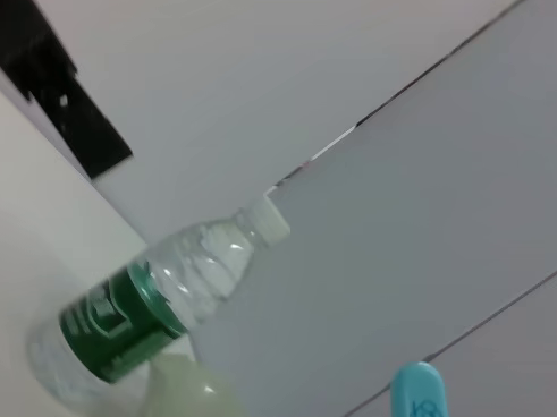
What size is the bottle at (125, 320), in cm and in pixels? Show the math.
True span: about 17.9 cm
Edges: (41, 382), (277, 210)
Apparent span = sqrt((277 - 41)^2 + (382 - 210)^2) = 292 px
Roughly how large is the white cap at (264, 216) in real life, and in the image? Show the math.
True span: about 2.9 cm
Edges: (254, 201), (281, 240)
Apparent span = sqrt((281 - 254)^2 + (240 - 201)^2) = 47 px
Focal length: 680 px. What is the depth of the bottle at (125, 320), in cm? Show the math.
Distance from the camera = focal length * true span / apparent span = 680 * 17.9 / 292 = 41.7 cm
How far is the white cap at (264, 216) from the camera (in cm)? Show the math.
Distance from the camera = focal length * true span / apparent span = 680 * 2.9 / 47 = 42.0 cm
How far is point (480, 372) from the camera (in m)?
0.563
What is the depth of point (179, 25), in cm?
80.1
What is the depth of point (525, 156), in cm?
70.0
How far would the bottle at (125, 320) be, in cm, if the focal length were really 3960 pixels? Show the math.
Distance from the camera = focal length * true span / apparent span = 3960 * 17.9 / 292 = 242.8 cm
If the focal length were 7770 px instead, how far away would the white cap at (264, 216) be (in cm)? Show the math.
Distance from the camera = focal length * true span / apparent span = 7770 * 2.9 / 47 = 479.4 cm
